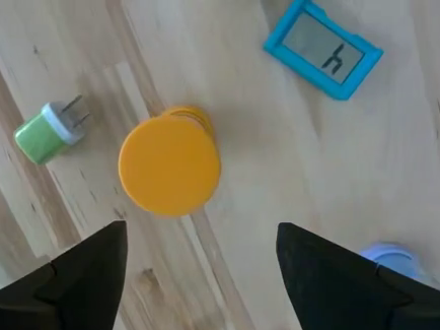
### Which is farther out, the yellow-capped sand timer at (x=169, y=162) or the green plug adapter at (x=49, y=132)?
The green plug adapter

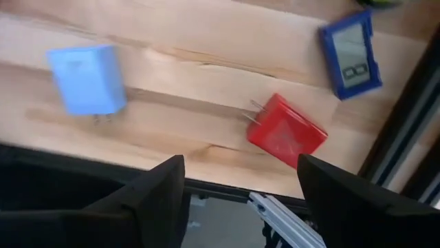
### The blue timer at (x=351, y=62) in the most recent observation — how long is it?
Approx. 66 millimeters

